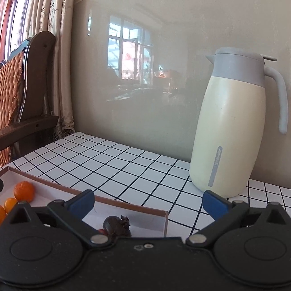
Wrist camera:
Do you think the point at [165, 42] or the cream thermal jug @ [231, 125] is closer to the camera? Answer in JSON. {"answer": "cream thermal jug @ [231, 125]"}
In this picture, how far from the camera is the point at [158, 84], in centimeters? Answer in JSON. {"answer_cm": 43.2}
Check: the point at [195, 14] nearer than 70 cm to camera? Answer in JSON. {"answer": true}
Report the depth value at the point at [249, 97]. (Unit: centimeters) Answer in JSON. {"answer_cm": 22.1}
